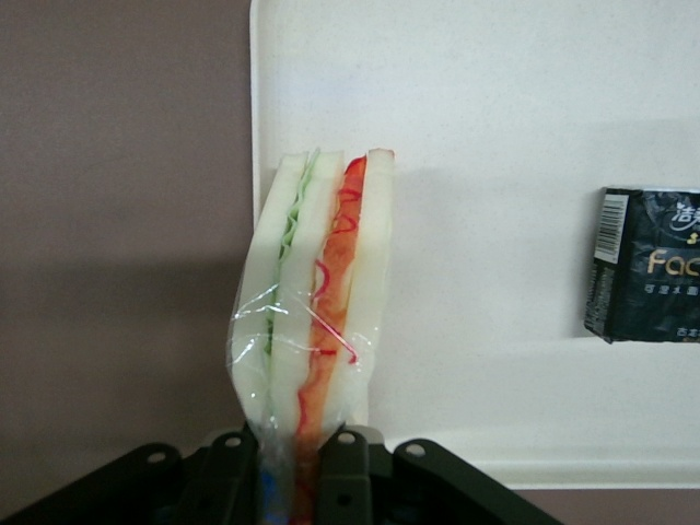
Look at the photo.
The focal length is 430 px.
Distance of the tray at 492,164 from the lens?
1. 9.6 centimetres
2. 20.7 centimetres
2
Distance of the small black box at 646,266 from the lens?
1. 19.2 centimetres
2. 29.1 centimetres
1
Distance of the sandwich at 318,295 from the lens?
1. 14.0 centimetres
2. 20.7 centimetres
1
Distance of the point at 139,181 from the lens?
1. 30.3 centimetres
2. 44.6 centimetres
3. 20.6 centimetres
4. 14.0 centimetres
3
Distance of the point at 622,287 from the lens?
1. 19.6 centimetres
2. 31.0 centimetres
1
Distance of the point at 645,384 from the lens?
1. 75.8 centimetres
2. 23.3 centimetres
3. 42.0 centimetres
2
